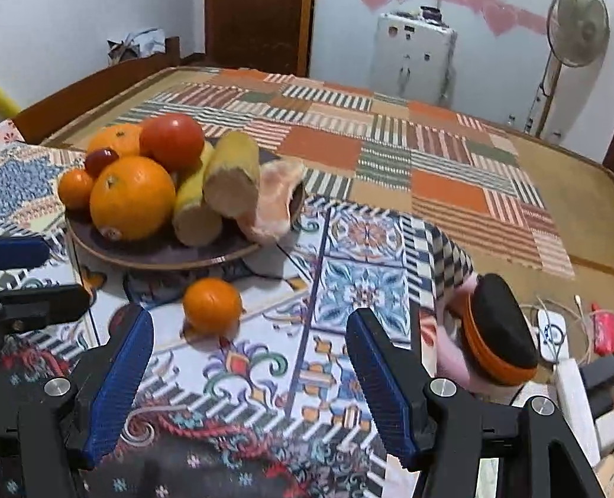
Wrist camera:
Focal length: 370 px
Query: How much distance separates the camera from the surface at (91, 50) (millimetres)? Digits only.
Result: 1463
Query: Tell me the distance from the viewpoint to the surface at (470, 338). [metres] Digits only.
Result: 0.380
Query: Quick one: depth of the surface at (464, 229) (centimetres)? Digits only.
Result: 65.4
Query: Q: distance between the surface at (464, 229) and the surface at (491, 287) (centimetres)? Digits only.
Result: 27.4
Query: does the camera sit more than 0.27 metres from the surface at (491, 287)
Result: Yes.
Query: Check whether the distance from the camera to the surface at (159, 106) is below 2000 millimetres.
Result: Yes.
